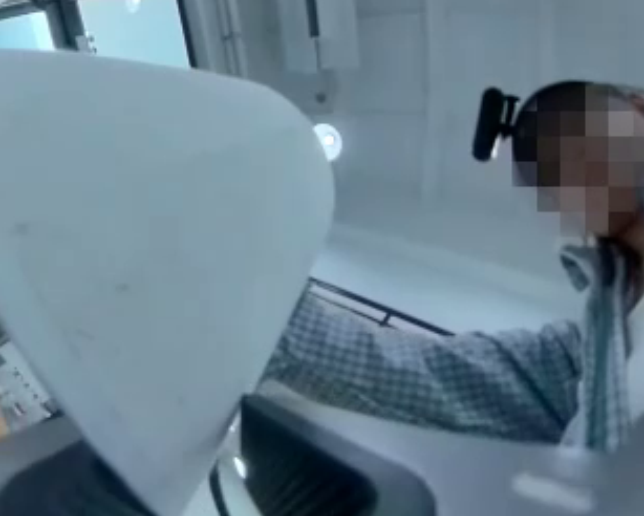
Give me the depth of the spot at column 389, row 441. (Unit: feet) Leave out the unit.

0.3

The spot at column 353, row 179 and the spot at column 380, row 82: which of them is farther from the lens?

spot at column 353, row 179

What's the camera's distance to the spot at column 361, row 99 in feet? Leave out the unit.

12.5

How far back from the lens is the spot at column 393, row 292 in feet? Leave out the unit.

12.1

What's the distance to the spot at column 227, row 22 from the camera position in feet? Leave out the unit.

11.6

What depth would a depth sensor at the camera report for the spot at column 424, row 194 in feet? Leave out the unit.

13.3

